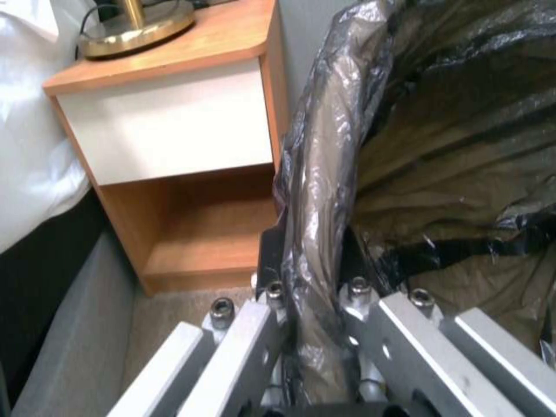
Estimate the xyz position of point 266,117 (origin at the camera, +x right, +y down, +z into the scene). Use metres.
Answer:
(-0.015, -0.119, 0.473)

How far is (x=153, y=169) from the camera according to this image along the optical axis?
545 mm

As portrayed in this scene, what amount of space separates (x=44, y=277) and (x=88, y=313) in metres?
0.095

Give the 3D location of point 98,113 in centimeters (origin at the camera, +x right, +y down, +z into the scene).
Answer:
(-30.8, -13.0, 49.3)

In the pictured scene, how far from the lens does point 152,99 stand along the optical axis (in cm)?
47.3

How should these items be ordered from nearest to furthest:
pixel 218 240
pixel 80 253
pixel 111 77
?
1. pixel 111 77
2. pixel 80 253
3. pixel 218 240

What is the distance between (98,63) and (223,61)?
10.00 inches

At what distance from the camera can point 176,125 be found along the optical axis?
1.619 feet

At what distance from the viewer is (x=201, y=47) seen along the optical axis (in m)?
0.456

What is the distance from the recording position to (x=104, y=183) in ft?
1.873

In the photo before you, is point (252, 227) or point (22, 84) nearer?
point (22, 84)

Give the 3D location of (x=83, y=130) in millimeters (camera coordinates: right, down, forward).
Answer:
(-349, -112, 513)

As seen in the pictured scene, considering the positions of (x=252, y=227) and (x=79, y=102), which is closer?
(x=79, y=102)

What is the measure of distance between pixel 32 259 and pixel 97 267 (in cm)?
13.6

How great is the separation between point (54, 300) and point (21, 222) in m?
0.129

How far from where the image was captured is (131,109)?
48.5 centimetres

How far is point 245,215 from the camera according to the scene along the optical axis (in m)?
0.791

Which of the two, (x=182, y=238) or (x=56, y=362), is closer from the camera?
(x=56, y=362)

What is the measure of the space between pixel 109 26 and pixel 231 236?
43.2 centimetres

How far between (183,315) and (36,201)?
13.90 inches

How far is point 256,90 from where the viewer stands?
0.450m

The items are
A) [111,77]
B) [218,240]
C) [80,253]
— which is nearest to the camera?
[111,77]

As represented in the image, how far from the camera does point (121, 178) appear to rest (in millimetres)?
563
